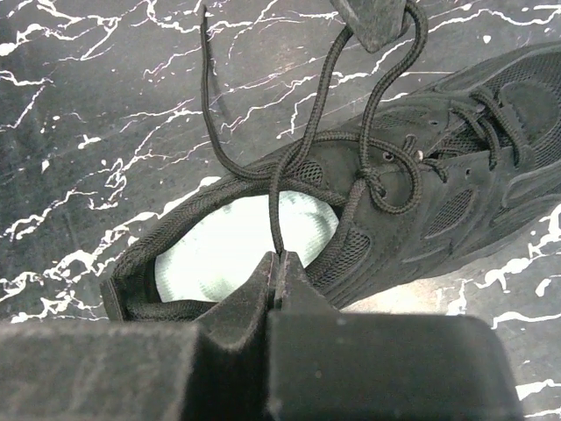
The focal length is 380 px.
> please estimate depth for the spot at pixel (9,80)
The depth of the spot at pixel (9,80) is 287 millimetres.
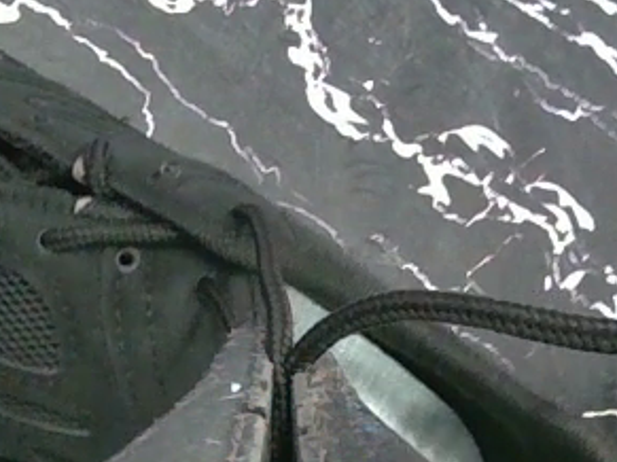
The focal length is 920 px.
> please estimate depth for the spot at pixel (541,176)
The depth of the spot at pixel (541,176) is 400 millimetres.
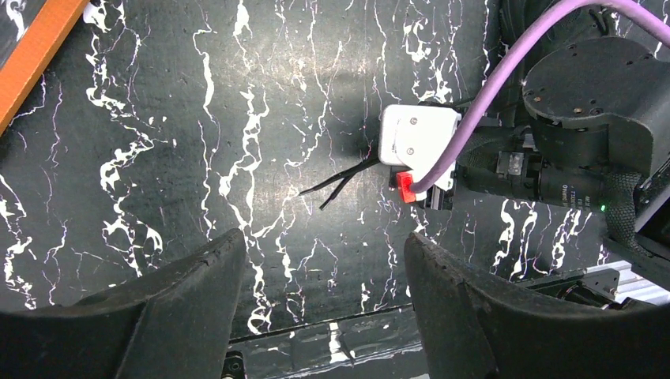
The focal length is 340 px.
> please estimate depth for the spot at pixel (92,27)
The depth of the spot at pixel (92,27) is 291 millimetres.
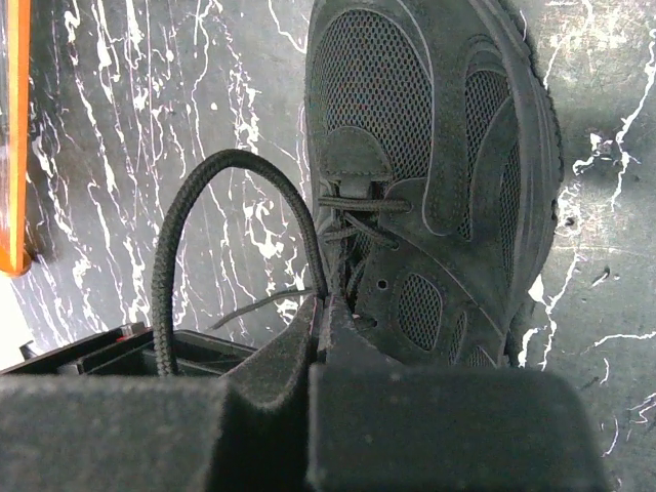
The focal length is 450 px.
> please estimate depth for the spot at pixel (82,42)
The depth of the spot at pixel (82,42) is 361 millimetres.
